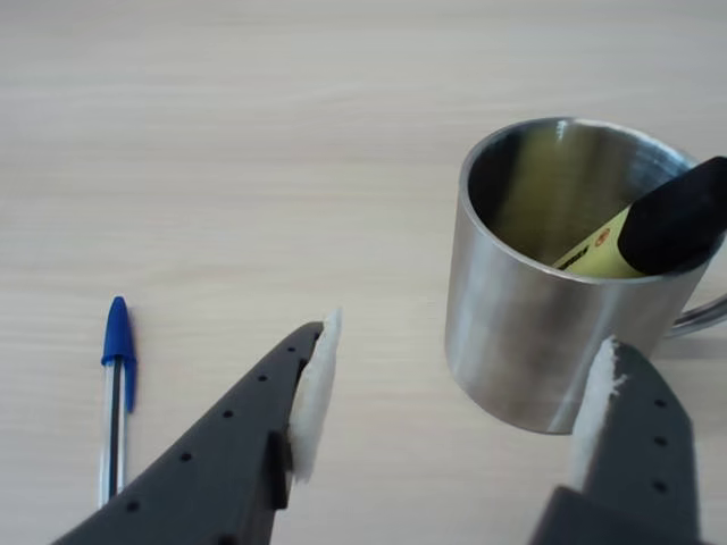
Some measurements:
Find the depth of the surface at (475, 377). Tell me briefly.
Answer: It's about 20.0 centimetres away.
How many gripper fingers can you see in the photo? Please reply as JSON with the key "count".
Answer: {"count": 2}
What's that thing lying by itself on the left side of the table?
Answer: It's a clear ballpoint pen with a blue cap.
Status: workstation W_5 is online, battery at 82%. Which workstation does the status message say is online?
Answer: W_5
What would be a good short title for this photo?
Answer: Gripper Over Mug and Pen
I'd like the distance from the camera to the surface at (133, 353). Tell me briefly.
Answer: About 22.8 centimetres from the camera.
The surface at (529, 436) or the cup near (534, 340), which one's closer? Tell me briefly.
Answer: The cup near (534, 340) is nearer.
